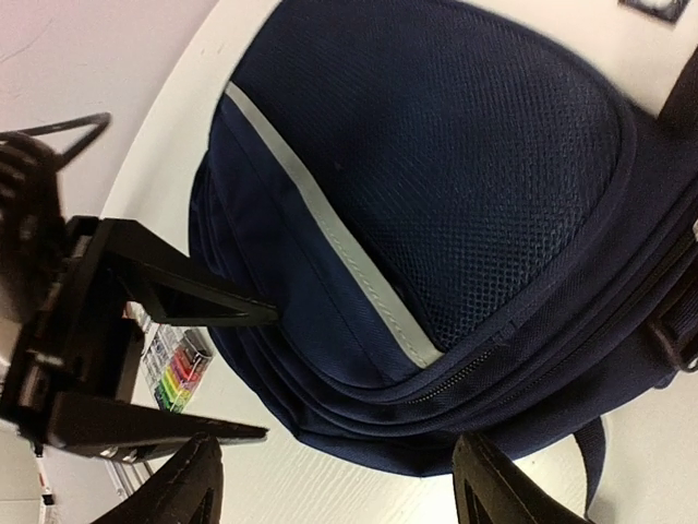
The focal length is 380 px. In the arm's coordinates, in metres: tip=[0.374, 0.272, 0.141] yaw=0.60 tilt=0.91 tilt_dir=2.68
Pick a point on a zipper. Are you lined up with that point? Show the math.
Zipper: pixel (606, 326)
Going straight down, the gripper lands at: (414, 427)
Offset right in the picture ≈ 0.075 m
Offset up in the picture ≈ 0.032 m
Picture right, in the arm's axes = (cos(yaw), sin(yaw)) = (cos(0.60), sin(0.60)) = (0.825, 0.565)
Picture up, in the arm's axes = (-sin(yaw), cos(yaw)) = (-0.565, 0.825)
Move = offset right · picture right + offset up · picture up = 0.075 · (0.825, 0.565) + 0.032 · (-0.565, 0.825) = (0.044, 0.069) m
Goal = tip + move = (0.374, 0.272) + (0.044, 0.069) = (0.418, 0.341) m
Distance to move = √(0.044² + 0.069²) = 0.082 m
Lined up (within 0.02 m)? 0.082 ≥ 0.02, so no
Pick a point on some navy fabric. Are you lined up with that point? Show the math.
Navy fabric: pixel (430, 146)
Going straight down, the gripper lands at: (414, 427)
Offset right in the picture ≈ 0.022 m
Offset up in the picture ≈ 0.100 m
Picture right, in the arm's axes = (cos(yaw), sin(yaw)) = (cos(0.60), sin(0.60)) = (0.825, 0.565)
Picture up, in the arm's axes = (-sin(yaw), cos(yaw)) = (-0.565, 0.825)
Move = offset right · picture right + offset up · picture up = 0.022 · (0.825, 0.565) + 0.100 · (-0.565, 0.825) = (-0.038, 0.095) m
Goal = tip + move = (0.374, 0.272) + (-0.038, 0.095) = (0.336, 0.367) m
Distance to move = √((-0.038)² + 0.095²) = 0.102 m
Lined up (within 0.02 m)? 0.102 ≥ 0.02, so no
